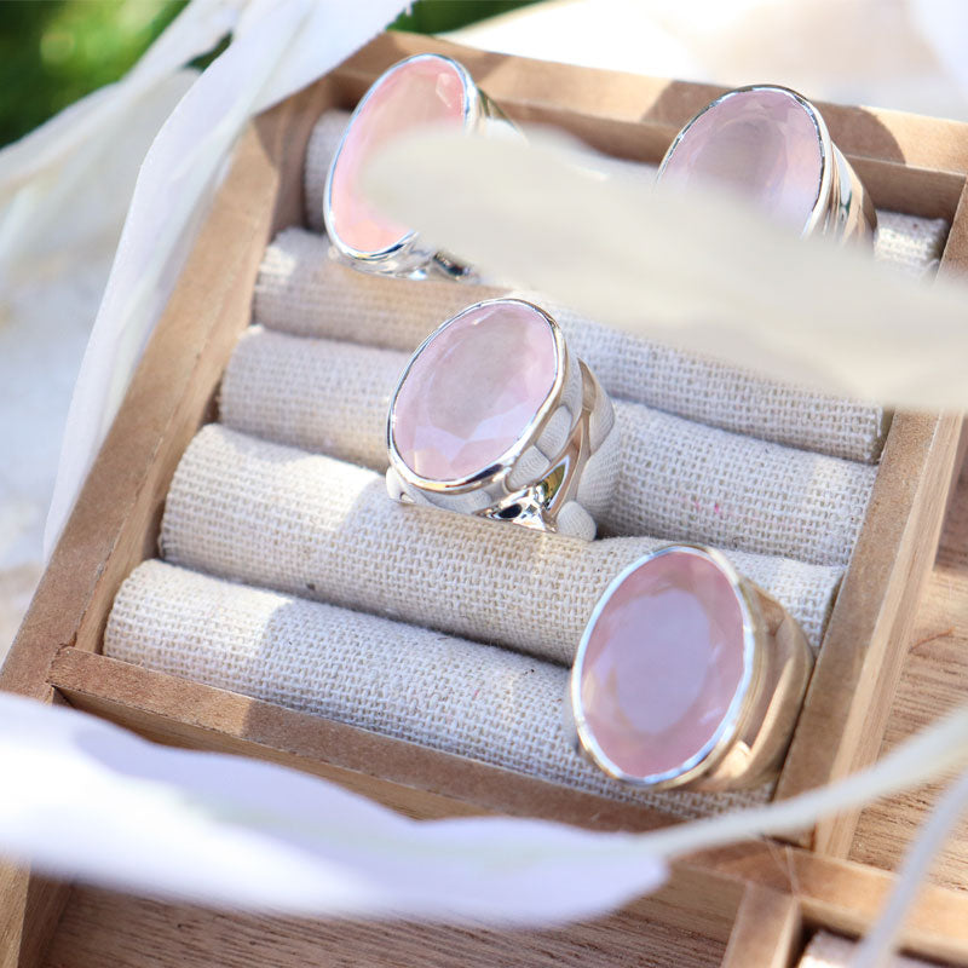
Depth-wise, the pink gemstone ring at <687, 675> or the burlap ring roll at <408, 549>: which comes first? Reply in plain English.
Should be the pink gemstone ring.
For my lab report, what is the width of the pink gemstone ring at <687, 675>? Reply in plain English.
Maybe 0.027 m.
How far is the burlap ring roll at <408, 549> from the silver bezel setting at <531, 453>? Reply in plain English.
Just about 0.028 m.
What's the z-distance of the silver bezel setting at <531, 453> from the camera? Reply in plain English.
The silver bezel setting at <531, 453> sits about 0.230 m away.
